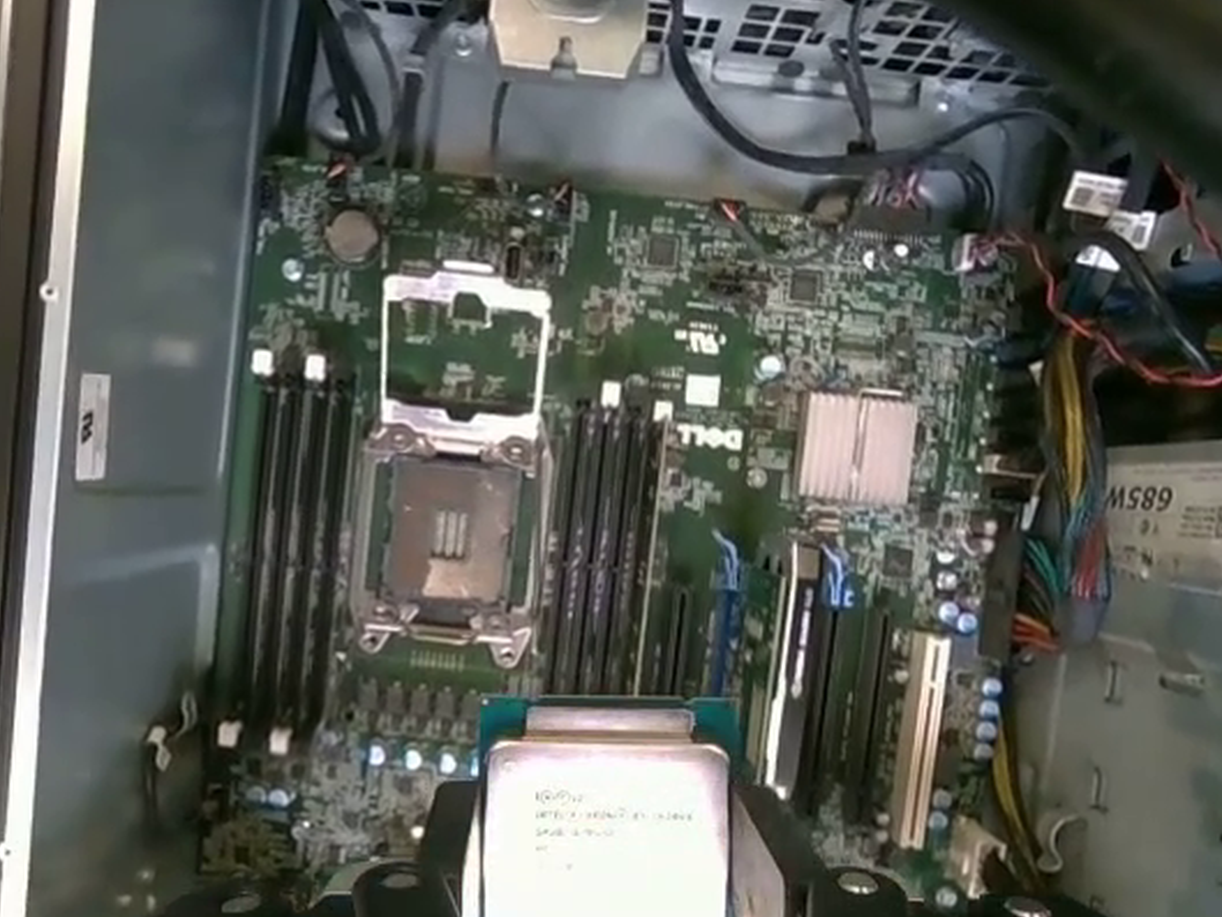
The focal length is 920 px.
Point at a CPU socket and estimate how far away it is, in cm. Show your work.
Pixel: (451, 516)
Endpoints: (442, 643), (468, 270)
Span in the image = √((468 - 442)² + (643 - 270)²) = 374 px
Real span ≈ 14.5 cm
Distance from the camera = focal length · real span / span in the image = 920 · 14.5 / 374 = 35.7 cm
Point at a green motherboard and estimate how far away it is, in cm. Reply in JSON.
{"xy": [574, 442], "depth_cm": 36.2}
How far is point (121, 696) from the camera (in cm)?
29.4
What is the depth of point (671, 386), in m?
0.36
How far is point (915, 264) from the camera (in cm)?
36.3
